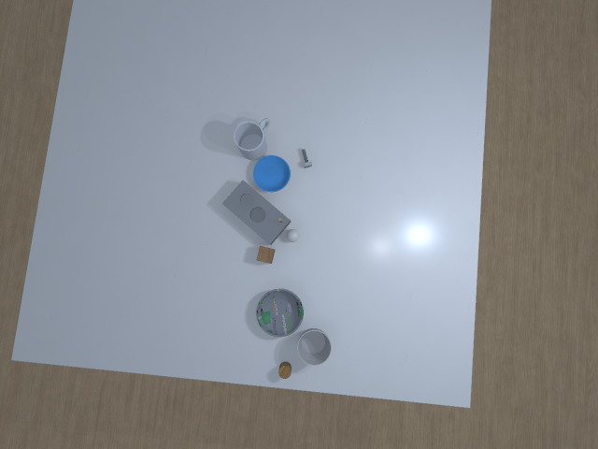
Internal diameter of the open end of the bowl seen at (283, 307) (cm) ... 11.2
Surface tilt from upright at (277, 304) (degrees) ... 88
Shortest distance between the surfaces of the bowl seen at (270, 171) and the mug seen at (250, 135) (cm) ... 0.9
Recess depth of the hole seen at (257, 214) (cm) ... 1.0
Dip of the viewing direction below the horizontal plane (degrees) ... 85
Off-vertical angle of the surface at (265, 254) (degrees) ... 90
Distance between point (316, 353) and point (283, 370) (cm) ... 9.4
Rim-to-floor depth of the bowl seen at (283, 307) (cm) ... 2.7
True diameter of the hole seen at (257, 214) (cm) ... 4.1
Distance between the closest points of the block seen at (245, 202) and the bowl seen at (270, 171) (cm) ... 1.4
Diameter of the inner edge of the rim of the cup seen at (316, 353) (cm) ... 7.9
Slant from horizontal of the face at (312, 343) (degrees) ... 0
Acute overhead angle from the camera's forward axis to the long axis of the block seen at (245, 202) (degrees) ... 51
